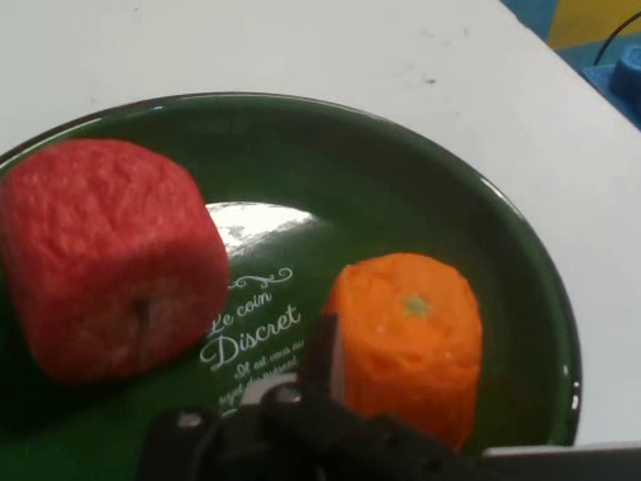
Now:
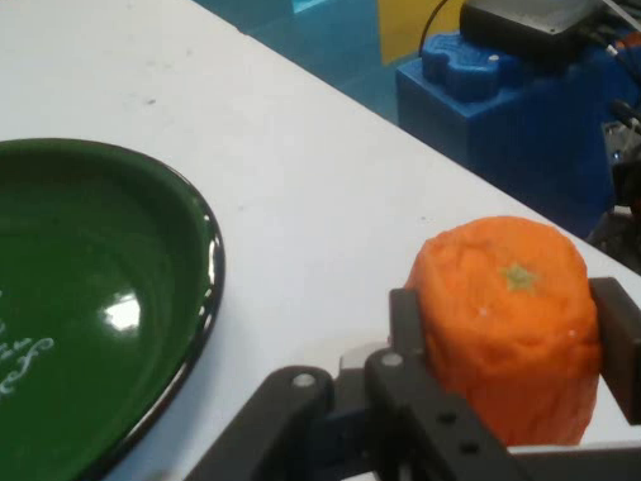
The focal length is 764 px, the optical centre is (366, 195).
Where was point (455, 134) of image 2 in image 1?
hidden
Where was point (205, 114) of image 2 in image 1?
[490, 114]
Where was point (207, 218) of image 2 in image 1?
[553, 272]
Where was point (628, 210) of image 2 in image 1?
out of view
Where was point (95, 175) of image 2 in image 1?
[408, 170]
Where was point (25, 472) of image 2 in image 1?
out of view
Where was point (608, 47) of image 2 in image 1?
out of view
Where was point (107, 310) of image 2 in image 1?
hidden
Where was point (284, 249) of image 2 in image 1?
[596, 316]
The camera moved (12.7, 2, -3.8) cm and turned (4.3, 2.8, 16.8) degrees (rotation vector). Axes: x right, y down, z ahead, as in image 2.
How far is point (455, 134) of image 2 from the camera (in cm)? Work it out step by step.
In image 1: hidden, so can't triangulate
Estimated depth ≈ 90.9 cm
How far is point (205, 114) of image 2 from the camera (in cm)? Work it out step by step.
In image 1: (490, 114)
Lens distortion: small
With the camera's turn undone = (490, 114) rotated by (-4.3, -2.8, -16.8) degrees = (432, 145)
Shift in x = 432 - 205 = 227 px
Pixels from centre = 432 - 366 = 66 px
Depth = (focal length × move right - pixels from centre × move ahead) / shift = (764 × 12.7 - 66 × (-3.8)) / 227 = (9702.8 - (-250.8)) / 227 = 9953.6 / 227 = 43.8 cm
